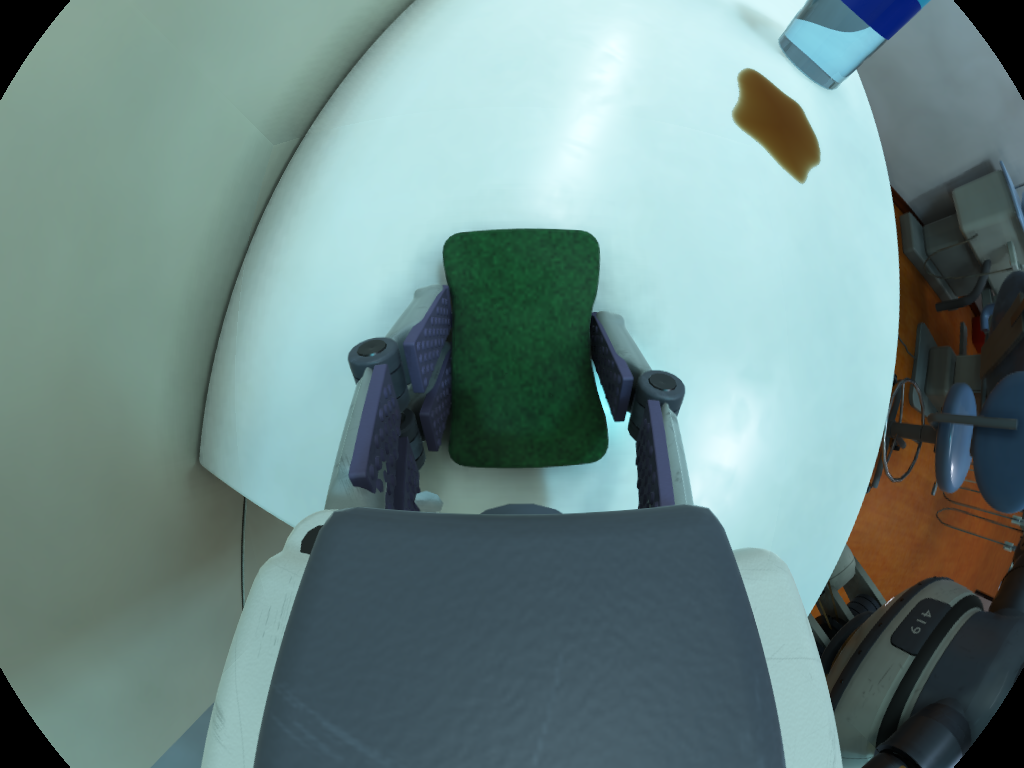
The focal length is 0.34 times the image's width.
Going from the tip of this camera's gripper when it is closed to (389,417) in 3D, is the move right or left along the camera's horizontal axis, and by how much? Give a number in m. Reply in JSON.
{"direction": "left", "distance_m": 0.034}

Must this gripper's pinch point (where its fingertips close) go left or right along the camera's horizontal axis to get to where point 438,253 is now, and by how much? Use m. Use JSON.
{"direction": "left", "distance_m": 0.041}

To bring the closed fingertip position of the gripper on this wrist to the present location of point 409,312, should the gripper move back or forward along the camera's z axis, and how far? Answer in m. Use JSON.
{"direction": "back", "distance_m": 0.020}

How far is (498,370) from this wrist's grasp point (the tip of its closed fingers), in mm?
11

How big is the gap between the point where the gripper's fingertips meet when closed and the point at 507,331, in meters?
0.010

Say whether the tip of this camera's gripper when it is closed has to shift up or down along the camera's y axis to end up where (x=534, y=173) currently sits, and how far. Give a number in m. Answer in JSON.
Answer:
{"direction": "up", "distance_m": 0.099}

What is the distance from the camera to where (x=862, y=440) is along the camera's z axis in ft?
0.522

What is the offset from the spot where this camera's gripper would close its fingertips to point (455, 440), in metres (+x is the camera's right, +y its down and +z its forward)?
(-0.026, 0.034, 0.002)

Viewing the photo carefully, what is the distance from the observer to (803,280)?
0.524 ft

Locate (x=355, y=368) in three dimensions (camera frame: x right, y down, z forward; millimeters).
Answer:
(-42, -4, 88)

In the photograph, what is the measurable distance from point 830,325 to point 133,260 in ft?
1.296

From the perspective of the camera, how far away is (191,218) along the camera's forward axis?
0.389ft

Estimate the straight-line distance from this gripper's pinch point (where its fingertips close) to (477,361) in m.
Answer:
0.017

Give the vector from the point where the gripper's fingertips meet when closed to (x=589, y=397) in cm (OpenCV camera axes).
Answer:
(2.6, 1.7, 0.1)

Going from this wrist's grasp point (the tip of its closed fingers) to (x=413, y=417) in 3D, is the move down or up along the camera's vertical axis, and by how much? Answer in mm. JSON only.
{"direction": "down", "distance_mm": 23}

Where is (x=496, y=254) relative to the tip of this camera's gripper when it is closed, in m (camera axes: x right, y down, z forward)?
(-0.010, -0.039, 0.001)

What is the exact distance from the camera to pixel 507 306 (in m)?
0.133

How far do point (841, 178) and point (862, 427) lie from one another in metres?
0.194

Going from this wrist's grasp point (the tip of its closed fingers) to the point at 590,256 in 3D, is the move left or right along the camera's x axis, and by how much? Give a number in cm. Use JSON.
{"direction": "right", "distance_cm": 2.7}

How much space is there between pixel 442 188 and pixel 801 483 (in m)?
0.273
